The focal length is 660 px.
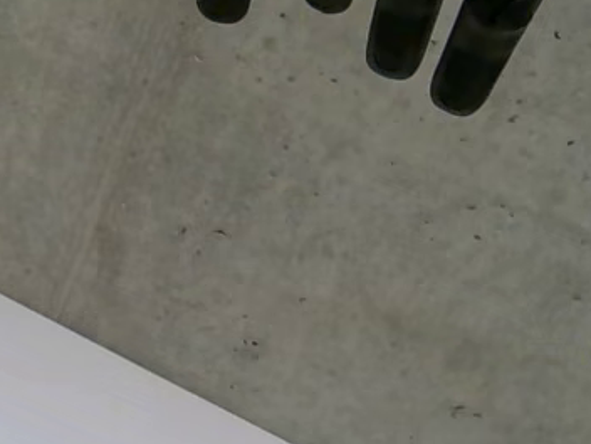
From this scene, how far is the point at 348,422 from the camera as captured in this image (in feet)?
2.174

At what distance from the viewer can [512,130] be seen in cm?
61.8

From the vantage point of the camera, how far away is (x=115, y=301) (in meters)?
0.687

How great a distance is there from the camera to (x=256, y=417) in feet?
2.211

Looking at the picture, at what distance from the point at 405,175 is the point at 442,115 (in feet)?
0.204

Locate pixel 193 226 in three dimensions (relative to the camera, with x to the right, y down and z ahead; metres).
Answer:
(-0.104, 0.004, 0.668)

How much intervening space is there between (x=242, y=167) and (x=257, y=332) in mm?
166

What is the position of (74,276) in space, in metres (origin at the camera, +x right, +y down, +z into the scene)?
(-0.239, 0.059, 0.692)

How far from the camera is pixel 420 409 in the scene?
25.65 inches

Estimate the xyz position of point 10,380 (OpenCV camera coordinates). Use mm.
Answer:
(-248, 139, 545)

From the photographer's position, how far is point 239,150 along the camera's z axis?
654 millimetres

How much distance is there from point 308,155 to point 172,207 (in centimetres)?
14.7

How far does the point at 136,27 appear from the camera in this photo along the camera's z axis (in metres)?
0.658

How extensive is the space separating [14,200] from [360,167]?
37.2cm

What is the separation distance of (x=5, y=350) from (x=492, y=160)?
1.573 feet

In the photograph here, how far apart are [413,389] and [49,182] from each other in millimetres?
429

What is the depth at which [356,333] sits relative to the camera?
2.145 ft

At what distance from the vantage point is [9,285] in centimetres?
70.3
